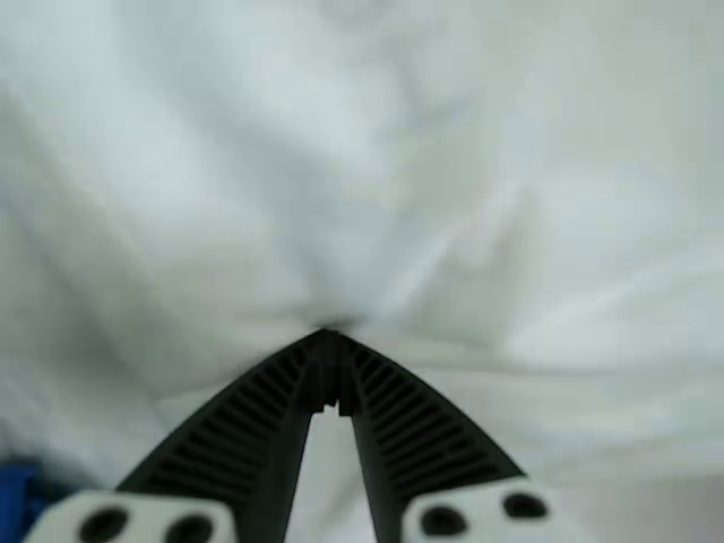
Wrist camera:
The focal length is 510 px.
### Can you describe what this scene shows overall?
A dark, ribbed two-finger gripper reaches in from the bottom of the view, with its tips close together against wrinkled white fabric. The fabric fills most of the view, and a bit of something blue shows at the lower left.

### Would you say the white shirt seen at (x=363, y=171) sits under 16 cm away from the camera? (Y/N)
Y.

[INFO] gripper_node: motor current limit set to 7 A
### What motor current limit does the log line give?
The log line gives a motor current limit of 7 A.

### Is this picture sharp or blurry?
The picture is blurry, with soft edges and little fine detail.

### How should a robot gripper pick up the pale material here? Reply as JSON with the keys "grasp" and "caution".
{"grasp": "pinch a raised fold between the fingertips and lift slowly", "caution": "avoid pressing hard into the surface beneath or tugging sharply on the fabric"}

